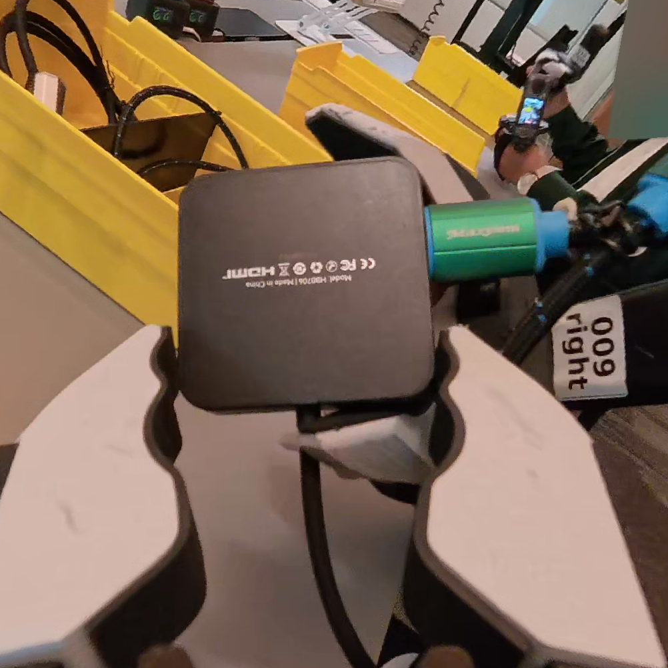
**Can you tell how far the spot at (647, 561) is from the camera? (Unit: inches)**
about 2.8 inches

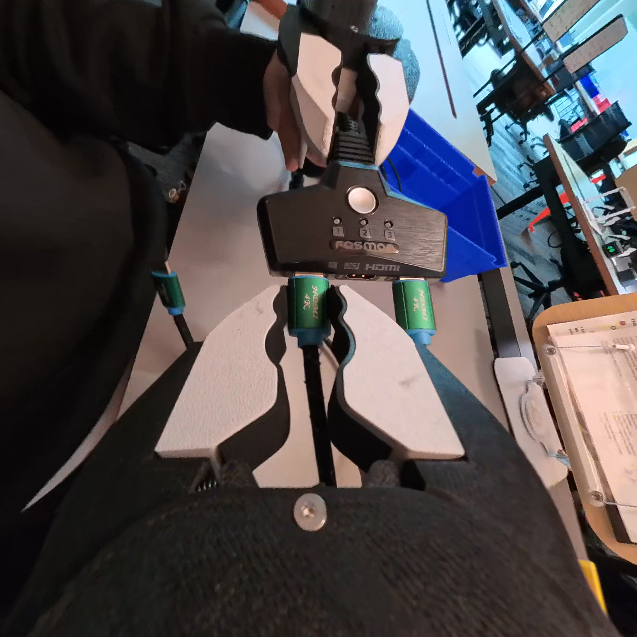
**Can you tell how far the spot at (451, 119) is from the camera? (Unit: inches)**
about 31.5 inches

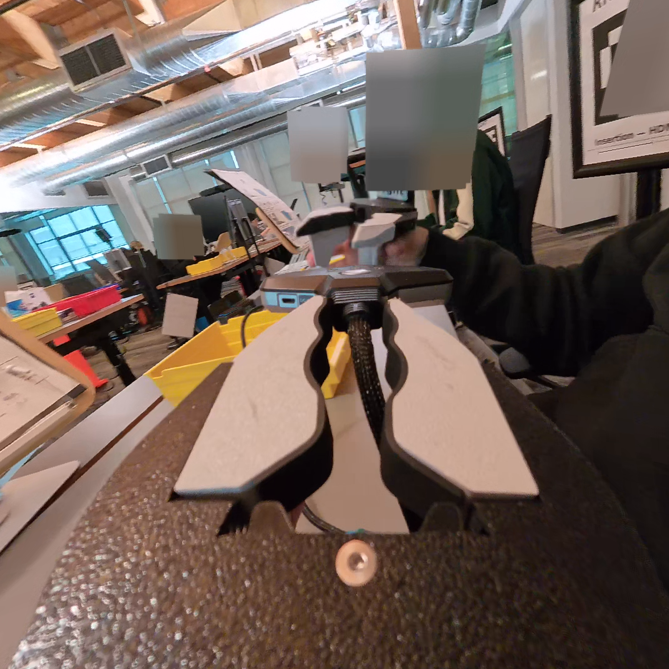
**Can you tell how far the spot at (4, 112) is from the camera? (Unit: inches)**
about 144.3 inches

